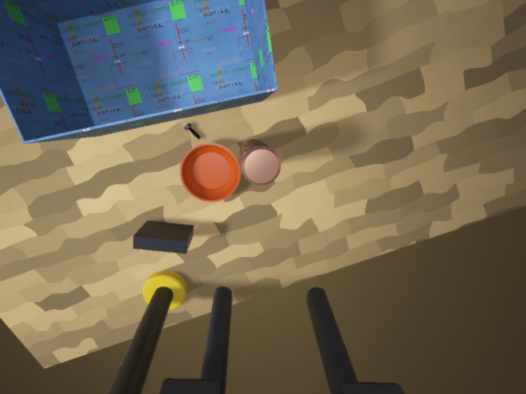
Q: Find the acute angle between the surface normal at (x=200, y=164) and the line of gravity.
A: 1°
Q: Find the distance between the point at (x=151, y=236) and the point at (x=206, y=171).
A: 15.1 cm
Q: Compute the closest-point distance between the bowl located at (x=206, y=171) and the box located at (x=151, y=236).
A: 6.7 cm
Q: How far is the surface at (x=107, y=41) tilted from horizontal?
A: 0°
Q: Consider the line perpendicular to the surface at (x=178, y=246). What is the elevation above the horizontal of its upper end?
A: 89°
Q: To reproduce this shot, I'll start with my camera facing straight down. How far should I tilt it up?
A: 20°
